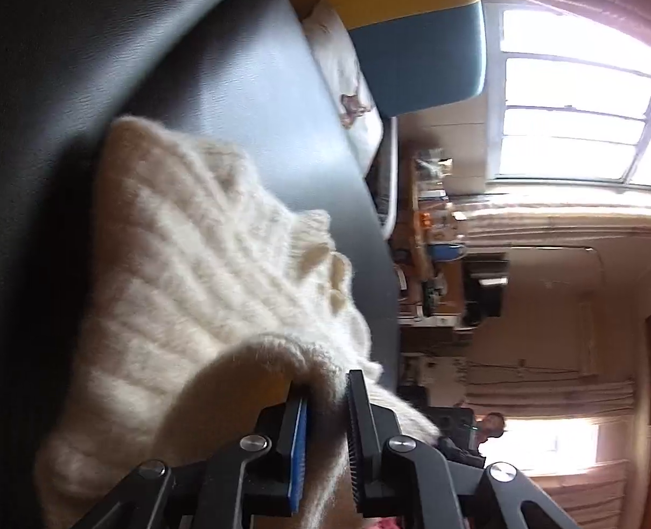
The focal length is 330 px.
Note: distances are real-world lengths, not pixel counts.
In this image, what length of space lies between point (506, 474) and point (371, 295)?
0.542 metres

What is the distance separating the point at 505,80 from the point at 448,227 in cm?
82.6

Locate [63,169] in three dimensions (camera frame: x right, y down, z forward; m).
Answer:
(-0.113, -0.043, 0.105)

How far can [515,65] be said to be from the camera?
1.087m

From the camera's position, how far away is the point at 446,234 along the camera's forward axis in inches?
69.72

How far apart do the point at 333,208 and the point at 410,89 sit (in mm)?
777

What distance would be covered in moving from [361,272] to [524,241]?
1.777 meters

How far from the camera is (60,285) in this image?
10.6 cm

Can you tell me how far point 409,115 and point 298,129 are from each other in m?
1.253

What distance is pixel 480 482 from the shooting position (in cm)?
5.9

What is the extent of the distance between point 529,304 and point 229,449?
361.5cm

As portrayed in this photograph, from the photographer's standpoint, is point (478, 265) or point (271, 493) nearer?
point (271, 493)

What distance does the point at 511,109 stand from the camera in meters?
1.316

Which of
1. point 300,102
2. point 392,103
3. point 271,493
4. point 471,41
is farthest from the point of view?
point 392,103

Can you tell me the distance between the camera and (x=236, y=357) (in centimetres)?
10.6

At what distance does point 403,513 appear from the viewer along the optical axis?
0.194 feet

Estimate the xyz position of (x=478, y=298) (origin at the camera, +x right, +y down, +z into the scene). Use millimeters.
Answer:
(1387, 289, 2766)

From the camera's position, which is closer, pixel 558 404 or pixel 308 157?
pixel 308 157

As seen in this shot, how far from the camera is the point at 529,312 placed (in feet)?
9.668

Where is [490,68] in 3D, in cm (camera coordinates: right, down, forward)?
(69.1, -85.0, 109.8)

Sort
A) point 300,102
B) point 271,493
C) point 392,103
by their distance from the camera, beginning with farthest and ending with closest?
point 392,103, point 300,102, point 271,493

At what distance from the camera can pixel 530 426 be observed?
2.680m

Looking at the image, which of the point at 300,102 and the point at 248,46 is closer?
the point at 248,46
